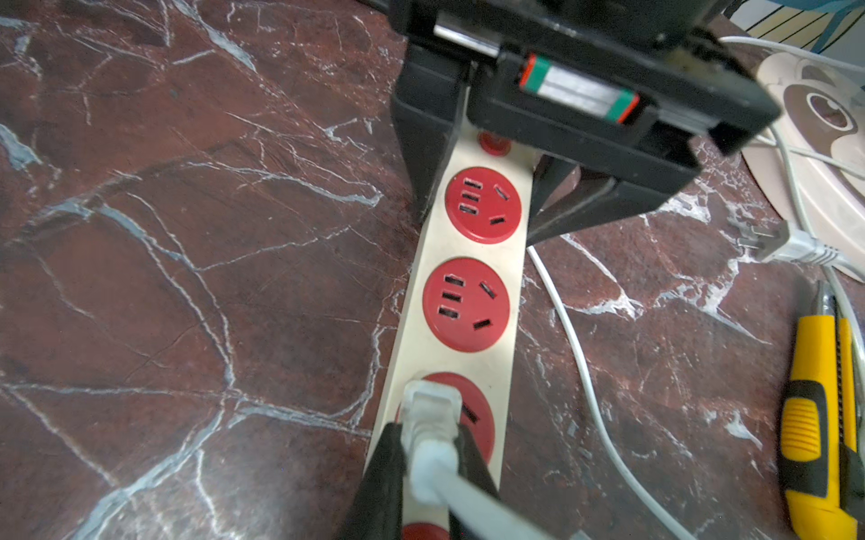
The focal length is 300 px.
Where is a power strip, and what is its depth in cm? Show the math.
Pixel: (466, 220)
Endpoints: (407, 289), (518, 309)
Apparent size = sqrt((518 - 407)**2 + (309 - 289)**2) = 113 px
Real size ~ 4.6 cm
Distance = focal length * real size / apparent size = 300 * 4.6 / 113 = 12.2 cm
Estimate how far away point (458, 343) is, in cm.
11.3
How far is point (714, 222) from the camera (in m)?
0.225
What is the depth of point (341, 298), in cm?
14.5
